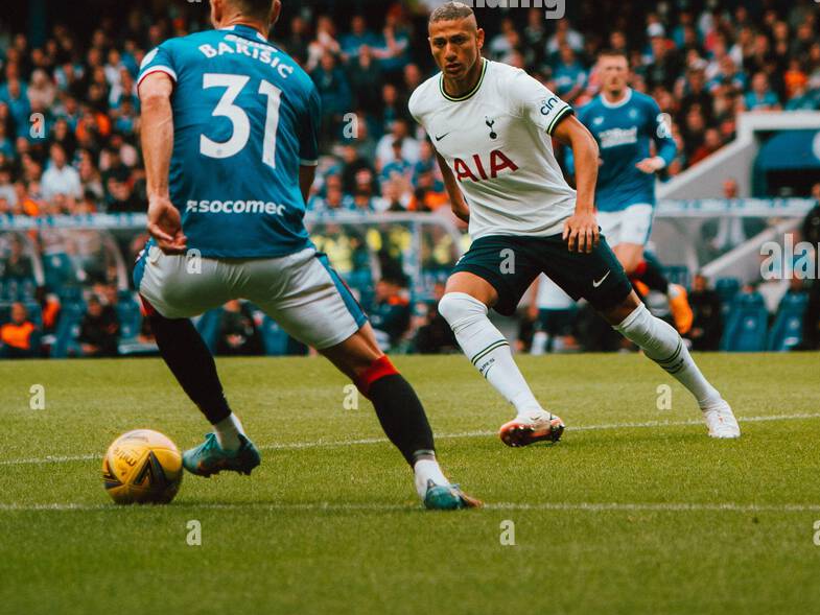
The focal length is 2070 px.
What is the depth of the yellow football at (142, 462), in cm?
807.8
